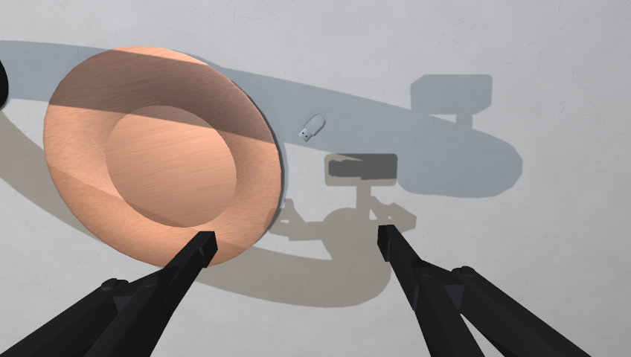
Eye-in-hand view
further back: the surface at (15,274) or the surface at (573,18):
The surface at (15,274)
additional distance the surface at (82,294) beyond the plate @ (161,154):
7 centimeters
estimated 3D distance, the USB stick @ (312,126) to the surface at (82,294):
42 centimeters
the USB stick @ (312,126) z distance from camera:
27 centimeters
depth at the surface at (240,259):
33 centimeters
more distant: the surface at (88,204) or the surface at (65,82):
The surface at (88,204)
